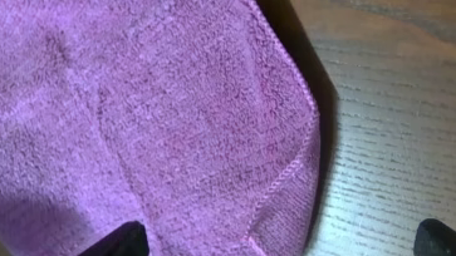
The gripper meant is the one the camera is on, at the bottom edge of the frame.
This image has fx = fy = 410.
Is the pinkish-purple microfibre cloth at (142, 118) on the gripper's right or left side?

My answer: left.

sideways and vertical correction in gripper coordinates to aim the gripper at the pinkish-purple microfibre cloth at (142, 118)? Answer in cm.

It's 8.0 centimetres left and 3.7 centimetres down.

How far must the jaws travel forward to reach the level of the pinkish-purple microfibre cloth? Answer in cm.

About 14.4 centimetres, forward only.

